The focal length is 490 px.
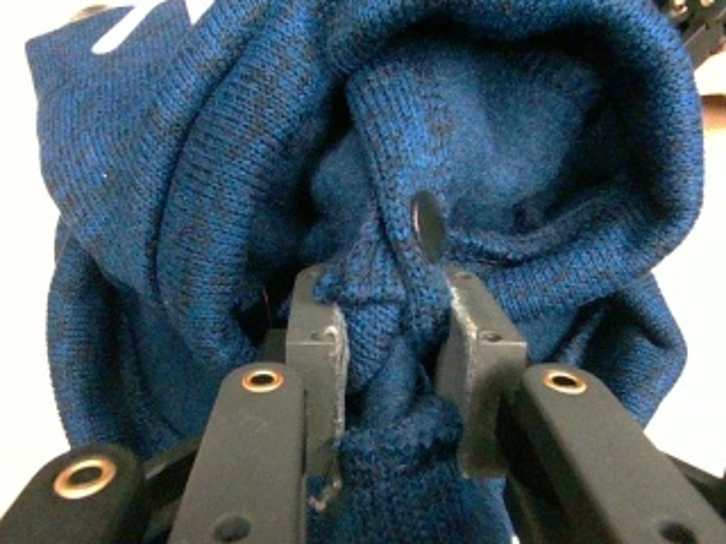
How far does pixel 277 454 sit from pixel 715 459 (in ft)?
1.014

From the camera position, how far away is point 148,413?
0.137 meters

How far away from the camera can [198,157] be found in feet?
0.289

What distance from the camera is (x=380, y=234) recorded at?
0.091 meters

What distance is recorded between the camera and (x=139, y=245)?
3.65 inches

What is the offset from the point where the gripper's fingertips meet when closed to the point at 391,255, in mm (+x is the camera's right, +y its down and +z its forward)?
(1, -11, -22)

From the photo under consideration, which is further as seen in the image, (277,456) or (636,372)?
(636,372)

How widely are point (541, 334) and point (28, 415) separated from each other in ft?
0.866

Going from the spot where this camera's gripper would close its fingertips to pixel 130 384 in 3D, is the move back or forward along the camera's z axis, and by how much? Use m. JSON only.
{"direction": "forward", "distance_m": 0.024}

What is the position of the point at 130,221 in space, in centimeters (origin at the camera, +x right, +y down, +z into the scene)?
(-4.5, -1.0, 9.3)

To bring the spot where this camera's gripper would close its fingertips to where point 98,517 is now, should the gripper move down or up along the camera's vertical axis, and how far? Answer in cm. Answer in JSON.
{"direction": "down", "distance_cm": 1.8}

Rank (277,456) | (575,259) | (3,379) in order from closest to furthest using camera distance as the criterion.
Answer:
1. (277,456)
2. (575,259)
3. (3,379)

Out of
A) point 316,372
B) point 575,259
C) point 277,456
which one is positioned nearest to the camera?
point 277,456

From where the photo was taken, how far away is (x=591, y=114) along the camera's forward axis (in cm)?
9.9

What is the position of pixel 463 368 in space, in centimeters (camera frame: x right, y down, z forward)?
(1.6, 1.6, 8.1)

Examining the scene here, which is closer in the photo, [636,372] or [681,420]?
[636,372]

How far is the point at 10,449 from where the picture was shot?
9.62 inches

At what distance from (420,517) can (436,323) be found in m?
0.033

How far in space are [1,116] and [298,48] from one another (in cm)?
32.6

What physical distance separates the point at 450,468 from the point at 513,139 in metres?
0.064

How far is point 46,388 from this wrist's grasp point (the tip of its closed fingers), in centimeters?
23.3

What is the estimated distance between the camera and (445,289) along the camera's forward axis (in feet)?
0.300

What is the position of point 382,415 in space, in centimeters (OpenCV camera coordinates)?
(0.3, 2.6, 8.8)

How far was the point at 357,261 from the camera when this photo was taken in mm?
90

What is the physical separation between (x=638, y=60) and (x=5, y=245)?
0.325 metres

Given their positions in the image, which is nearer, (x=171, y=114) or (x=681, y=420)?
(x=171, y=114)

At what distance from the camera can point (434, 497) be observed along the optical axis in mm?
84
